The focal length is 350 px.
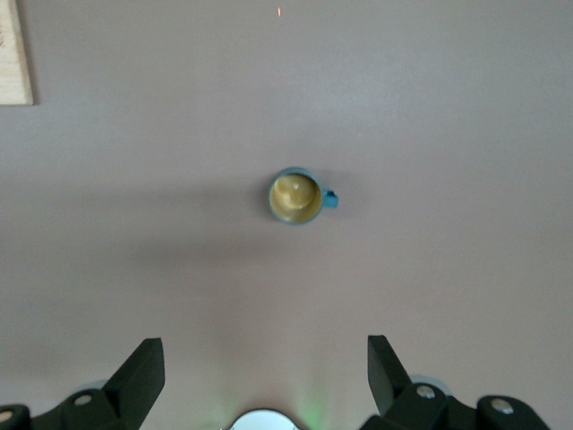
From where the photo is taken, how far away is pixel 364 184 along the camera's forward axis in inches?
23.72

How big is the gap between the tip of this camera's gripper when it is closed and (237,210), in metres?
0.466

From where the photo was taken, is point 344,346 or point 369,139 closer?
point 369,139

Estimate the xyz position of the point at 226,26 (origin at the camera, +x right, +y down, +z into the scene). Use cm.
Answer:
(-9.9, -30.4, 55.0)

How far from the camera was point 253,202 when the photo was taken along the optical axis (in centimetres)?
61.4

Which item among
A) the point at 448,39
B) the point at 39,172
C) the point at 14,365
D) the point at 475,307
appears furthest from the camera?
the point at 14,365

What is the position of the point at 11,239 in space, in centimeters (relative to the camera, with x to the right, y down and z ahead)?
(-51.6, 4.3, 63.8)

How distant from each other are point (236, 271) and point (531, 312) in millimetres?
560

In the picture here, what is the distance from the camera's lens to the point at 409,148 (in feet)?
1.924

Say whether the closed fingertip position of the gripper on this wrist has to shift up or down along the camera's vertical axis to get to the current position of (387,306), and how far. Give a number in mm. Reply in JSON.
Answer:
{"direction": "down", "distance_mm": 111}

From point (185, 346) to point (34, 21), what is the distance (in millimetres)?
620

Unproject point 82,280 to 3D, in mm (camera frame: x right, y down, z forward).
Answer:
(-392, 123, 654)

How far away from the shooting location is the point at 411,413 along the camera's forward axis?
0.313 feet

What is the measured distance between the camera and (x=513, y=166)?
0.589m

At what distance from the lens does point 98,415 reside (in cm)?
9.7

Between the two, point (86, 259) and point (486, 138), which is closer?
point (486, 138)

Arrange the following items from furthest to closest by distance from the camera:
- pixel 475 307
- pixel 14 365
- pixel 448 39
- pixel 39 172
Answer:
pixel 14 365 → pixel 475 307 → pixel 39 172 → pixel 448 39

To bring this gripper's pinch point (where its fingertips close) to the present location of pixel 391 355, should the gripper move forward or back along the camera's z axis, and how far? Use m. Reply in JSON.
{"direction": "back", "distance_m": 0.036}

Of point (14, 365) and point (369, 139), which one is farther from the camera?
point (14, 365)

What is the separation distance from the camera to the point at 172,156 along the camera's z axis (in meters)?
0.599

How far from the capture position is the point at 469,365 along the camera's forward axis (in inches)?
26.62

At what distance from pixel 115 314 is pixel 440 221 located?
634 millimetres

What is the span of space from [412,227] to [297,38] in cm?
37.2

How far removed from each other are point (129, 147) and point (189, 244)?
7.79 inches

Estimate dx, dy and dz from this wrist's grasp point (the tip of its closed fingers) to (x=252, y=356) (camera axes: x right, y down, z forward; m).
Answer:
(-0.060, 0.218, 0.519)

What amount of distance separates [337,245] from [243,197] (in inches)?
7.38

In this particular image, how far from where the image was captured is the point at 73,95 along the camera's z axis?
57.9 cm
